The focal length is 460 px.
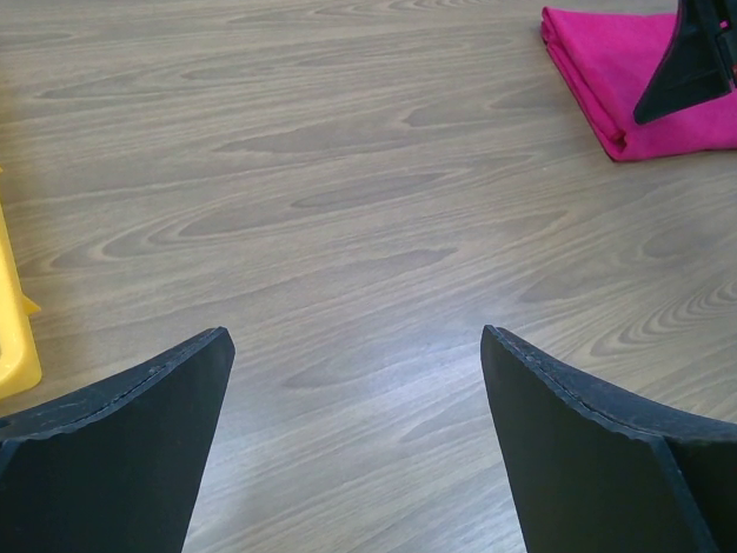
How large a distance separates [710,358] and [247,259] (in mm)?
428

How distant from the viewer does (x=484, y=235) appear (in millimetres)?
429

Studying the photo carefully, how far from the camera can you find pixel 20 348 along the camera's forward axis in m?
0.26

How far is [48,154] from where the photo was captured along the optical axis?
1.245ft

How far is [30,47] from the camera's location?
1.387 ft

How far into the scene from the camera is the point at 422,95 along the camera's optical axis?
49.4 centimetres

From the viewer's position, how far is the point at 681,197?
505 mm

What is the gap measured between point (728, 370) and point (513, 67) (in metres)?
0.39

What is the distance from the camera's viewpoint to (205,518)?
0.29 meters

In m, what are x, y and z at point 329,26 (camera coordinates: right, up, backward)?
(-0.044, 0.277, -0.513)

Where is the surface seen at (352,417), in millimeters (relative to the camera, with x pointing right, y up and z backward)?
(-12, -103, -335)

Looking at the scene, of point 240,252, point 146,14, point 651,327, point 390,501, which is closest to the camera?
point 390,501

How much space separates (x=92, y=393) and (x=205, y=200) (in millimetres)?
322

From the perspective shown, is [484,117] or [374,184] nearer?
[374,184]

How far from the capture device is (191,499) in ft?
0.38

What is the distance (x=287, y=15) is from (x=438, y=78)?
179 millimetres

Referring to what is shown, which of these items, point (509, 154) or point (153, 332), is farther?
point (509, 154)

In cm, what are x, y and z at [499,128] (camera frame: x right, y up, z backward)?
(14.1, 15.8, -49.4)

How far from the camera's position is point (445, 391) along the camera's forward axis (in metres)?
0.36

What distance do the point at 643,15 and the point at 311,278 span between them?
63.9 centimetres

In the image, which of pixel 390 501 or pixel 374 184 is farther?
pixel 374 184

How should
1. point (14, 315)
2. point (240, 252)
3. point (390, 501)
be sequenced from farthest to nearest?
1. point (240, 252)
2. point (390, 501)
3. point (14, 315)

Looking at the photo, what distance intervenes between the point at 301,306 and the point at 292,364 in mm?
47
